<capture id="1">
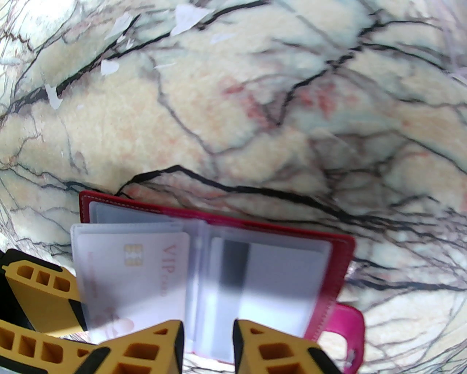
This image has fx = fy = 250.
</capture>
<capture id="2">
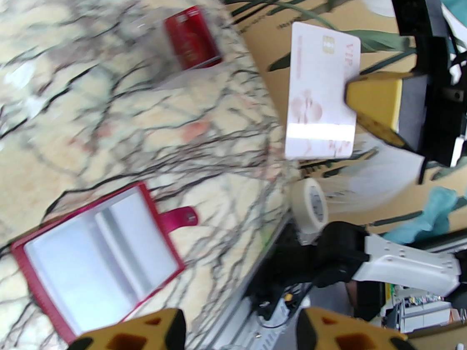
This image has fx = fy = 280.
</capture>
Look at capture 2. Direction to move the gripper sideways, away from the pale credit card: left.
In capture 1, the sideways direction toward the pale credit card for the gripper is left.
